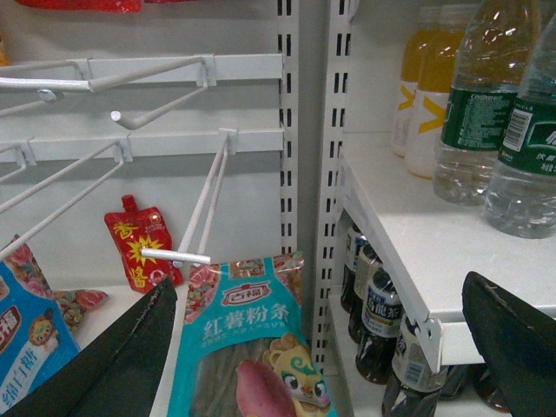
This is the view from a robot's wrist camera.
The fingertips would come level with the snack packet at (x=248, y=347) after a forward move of 22.4 cm.
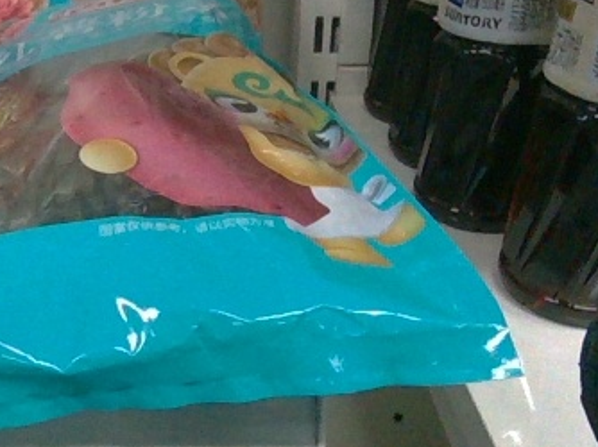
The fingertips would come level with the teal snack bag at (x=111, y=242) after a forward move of 9.8 cm.
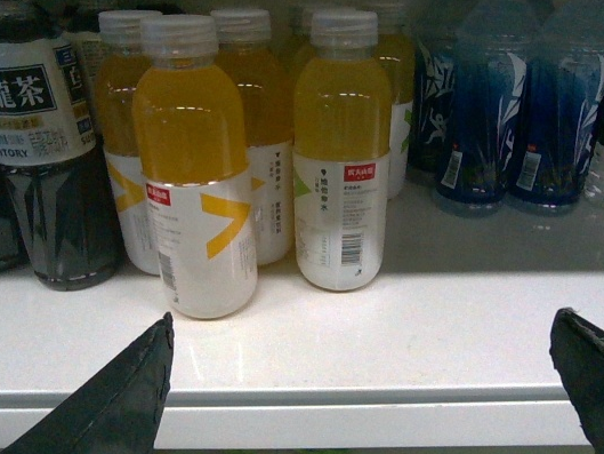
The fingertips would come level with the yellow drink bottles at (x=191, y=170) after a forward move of 16.0 cm.
